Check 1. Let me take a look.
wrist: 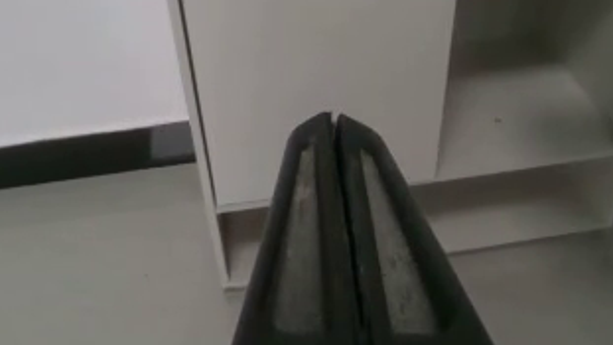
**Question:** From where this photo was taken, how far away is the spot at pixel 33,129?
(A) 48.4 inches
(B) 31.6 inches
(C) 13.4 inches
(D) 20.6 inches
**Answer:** B

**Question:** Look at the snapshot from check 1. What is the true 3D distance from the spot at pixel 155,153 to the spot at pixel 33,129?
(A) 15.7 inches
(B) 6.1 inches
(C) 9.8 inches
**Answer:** B

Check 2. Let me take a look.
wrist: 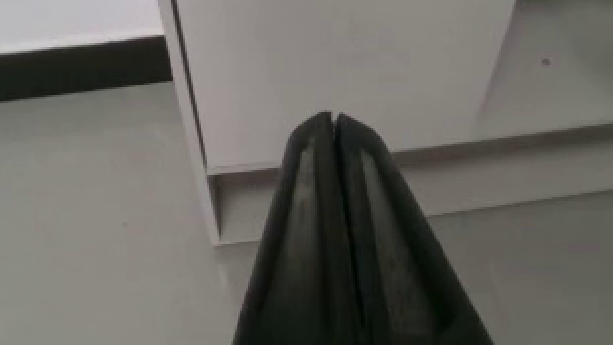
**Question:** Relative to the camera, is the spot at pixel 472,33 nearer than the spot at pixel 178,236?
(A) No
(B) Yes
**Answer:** B

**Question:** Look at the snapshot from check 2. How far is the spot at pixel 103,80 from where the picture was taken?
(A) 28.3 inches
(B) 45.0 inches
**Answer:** A

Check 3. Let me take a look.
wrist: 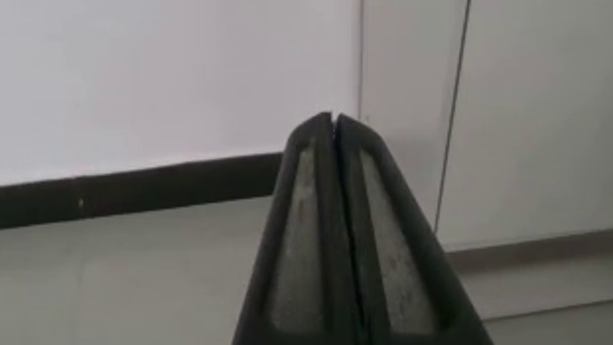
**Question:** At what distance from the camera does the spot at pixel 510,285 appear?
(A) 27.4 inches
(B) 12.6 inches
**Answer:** A

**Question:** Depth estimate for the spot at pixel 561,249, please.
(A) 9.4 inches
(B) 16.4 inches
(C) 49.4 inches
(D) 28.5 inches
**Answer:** D

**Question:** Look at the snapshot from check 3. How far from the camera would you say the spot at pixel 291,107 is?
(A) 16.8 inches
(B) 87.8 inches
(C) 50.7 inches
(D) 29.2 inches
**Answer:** D

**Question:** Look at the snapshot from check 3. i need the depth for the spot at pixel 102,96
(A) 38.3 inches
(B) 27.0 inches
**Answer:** B

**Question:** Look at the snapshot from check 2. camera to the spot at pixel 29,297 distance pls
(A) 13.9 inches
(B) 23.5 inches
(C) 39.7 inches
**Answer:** B

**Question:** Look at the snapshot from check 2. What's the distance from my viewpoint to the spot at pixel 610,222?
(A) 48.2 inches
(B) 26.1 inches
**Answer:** B

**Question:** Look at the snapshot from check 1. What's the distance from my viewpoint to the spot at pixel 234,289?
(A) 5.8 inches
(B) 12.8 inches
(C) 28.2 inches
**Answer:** C

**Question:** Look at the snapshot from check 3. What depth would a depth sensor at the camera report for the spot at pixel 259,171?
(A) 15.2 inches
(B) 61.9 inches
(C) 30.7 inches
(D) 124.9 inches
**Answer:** C

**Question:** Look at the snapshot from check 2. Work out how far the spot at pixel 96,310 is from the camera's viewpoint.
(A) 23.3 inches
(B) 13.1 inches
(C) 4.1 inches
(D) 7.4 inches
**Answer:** A

